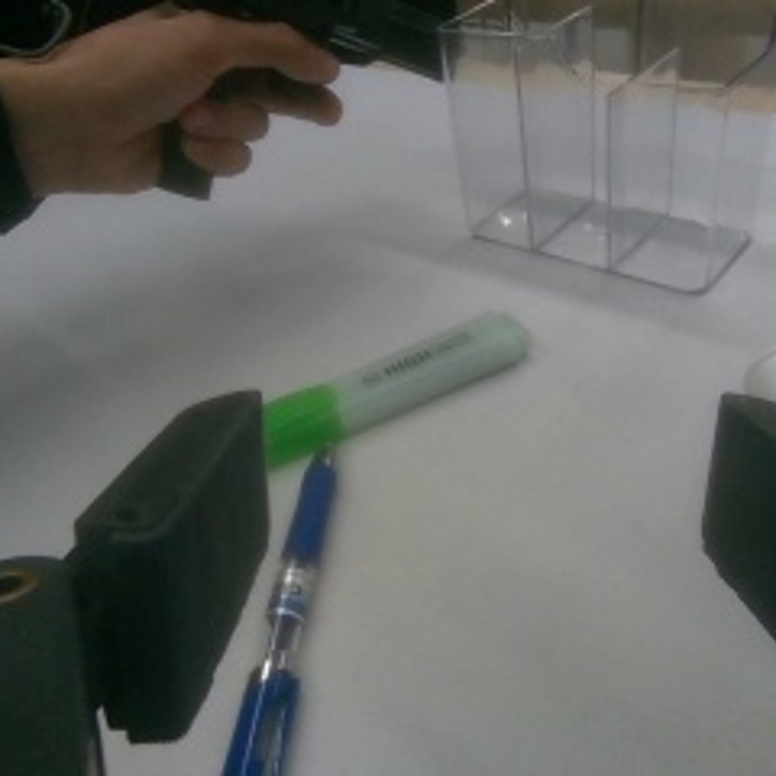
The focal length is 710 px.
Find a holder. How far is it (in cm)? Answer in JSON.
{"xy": [606, 95], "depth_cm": 26.6}
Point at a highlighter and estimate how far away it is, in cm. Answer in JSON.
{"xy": [315, 415], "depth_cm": 25.7}
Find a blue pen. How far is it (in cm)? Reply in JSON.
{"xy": [269, 719], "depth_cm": 17.9}
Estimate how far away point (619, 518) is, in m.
0.217
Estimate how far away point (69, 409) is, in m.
0.307
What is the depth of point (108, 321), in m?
0.358
